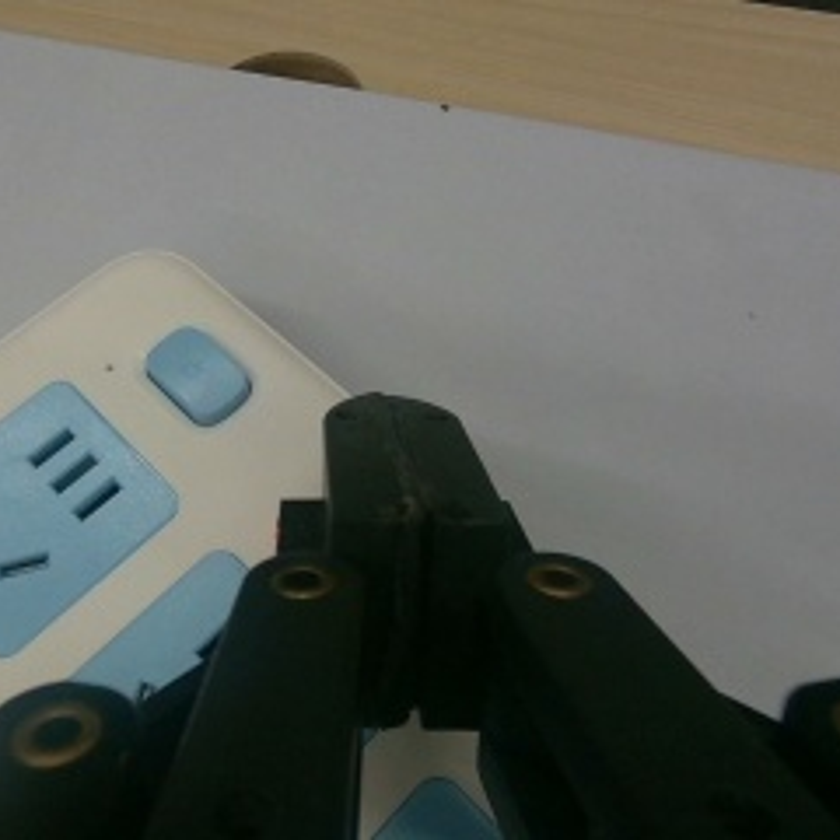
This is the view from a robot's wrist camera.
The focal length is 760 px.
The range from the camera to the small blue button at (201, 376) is 0.13 metres.
